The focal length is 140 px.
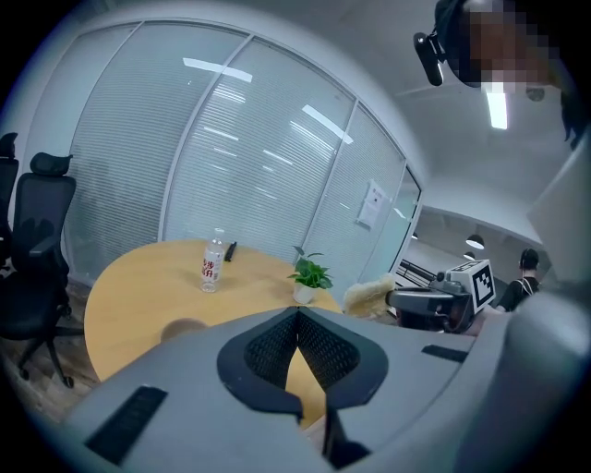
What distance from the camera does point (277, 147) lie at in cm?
91.9

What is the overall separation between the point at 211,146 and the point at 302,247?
3.448 feet

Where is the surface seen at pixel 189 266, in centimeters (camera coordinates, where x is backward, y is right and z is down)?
(-51.6, -45.7, 12.6)

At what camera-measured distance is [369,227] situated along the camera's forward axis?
1.579m

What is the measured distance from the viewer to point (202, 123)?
665mm

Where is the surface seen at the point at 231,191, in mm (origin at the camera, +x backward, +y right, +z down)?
(-882, -437, -316)

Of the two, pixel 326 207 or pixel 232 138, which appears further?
pixel 326 207

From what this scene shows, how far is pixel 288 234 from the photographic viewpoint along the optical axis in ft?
3.791

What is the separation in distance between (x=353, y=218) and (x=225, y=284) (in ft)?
4.368

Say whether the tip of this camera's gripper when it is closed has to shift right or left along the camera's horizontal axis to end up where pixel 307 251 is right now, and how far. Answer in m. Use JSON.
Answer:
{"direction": "right", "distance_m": 0.102}

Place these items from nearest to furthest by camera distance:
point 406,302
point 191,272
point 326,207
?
1. point 406,302
2. point 191,272
3. point 326,207

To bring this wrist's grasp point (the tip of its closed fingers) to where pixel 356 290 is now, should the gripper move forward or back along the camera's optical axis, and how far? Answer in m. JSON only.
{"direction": "forward", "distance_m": 0.083}

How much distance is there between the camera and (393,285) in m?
0.179

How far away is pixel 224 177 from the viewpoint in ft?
2.755

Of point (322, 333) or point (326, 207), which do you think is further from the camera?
point (326, 207)

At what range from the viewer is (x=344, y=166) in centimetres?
119.3

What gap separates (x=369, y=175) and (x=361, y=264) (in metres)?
1.112

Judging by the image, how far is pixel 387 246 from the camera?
76.03 inches

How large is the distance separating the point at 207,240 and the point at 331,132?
1328mm

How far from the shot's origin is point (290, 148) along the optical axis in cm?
95.9

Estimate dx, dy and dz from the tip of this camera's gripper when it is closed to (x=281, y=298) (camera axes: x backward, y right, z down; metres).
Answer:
(-0.451, -0.067, 0.206)

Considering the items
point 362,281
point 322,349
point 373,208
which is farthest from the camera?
point 362,281

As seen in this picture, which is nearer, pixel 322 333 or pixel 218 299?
pixel 322 333

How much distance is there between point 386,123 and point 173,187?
2.255 metres

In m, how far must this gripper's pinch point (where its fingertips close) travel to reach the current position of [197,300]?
0.443

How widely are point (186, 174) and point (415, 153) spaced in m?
2.880

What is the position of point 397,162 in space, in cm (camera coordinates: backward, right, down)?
(-151.6, 139.9, -103.4)
